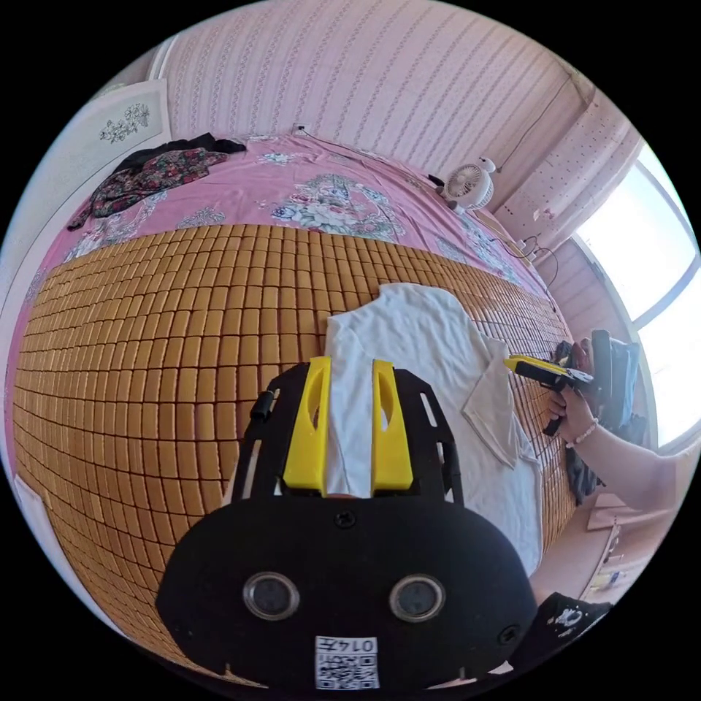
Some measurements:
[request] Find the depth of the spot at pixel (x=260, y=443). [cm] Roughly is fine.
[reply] That's 7cm.
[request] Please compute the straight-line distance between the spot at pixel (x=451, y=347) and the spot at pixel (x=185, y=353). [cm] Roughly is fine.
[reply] Approximately 46cm.
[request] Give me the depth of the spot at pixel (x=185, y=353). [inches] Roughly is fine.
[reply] It's about 9in away.
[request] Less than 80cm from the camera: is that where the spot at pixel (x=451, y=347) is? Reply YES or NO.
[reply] YES
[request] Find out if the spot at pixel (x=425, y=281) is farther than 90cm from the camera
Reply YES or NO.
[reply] NO
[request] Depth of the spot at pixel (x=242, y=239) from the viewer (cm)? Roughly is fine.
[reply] I'd say 33cm.
